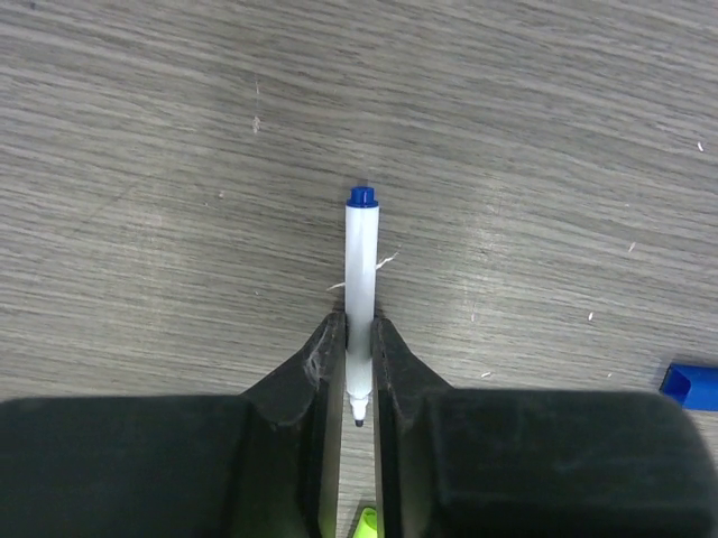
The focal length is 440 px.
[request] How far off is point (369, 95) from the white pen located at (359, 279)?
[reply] approx. 5.4 cm
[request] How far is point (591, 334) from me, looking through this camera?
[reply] approx. 15.8 cm
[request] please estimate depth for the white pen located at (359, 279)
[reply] approx. 13.7 cm
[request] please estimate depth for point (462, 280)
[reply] approx. 14.7 cm
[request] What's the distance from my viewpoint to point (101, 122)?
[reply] approx. 12.3 cm
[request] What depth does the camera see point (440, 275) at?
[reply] approx. 14.6 cm
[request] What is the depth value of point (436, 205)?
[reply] approx. 13.7 cm
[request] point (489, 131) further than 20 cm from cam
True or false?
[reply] false
